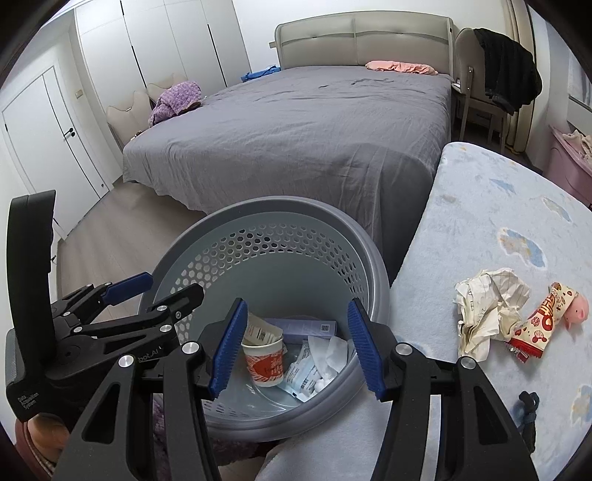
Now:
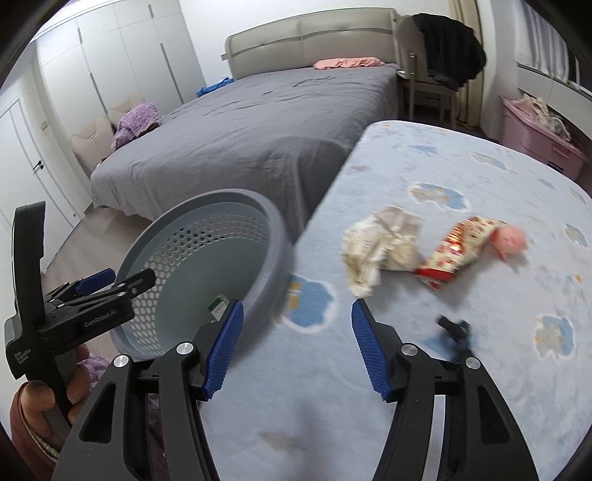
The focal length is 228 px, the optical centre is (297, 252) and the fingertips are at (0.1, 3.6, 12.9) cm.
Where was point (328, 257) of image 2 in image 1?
[427, 313]
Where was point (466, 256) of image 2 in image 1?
[552, 331]
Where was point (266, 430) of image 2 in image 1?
out of view
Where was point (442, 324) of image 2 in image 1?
[522, 398]
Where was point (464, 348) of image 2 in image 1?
[530, 419]
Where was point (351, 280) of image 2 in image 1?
[461, 352]
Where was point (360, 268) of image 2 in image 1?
[470, 338]
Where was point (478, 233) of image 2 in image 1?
[561, 305]
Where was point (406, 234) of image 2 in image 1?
[513, 304]
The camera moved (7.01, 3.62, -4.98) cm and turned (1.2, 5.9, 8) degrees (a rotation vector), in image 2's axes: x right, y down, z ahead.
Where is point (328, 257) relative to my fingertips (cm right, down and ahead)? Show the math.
Match in image 1: (427, 313)
Lens distortion: too large to triangulate
Depth by eye ≈ 22.7 cm
Right of the camera = (x - centre x) * depth / focal length = (328 - 297) * 22.7 / 228 = 3.1 cm
Down from the camera = (y - centre y) * depth / focal length = (257 - 252) * 22.7 / 228 = 0.5 cm
Offset = (right, down, depth) - fingertips = (3.1, 0.5, 22.7) - (0.1, 3.6, 12.9) = (3.0, -3.1, 9.8) cm
Between the fingers? no
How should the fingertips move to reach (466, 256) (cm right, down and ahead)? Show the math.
Match in image 1: (552, 331)
Lens distortion: too large to triangulate
Depth by eye ≈ 15.8 cm
Right of the camera ≈ 14.6 cm
Down from the camera ≈ 0.4 cm
Offset = (right, down, depth) - fingertips = (14.6, 0.4, 15.8) - (0.1, 3.6, 12.9) = (14.5, -3.2, 2.9) cm
Between the fingers? no
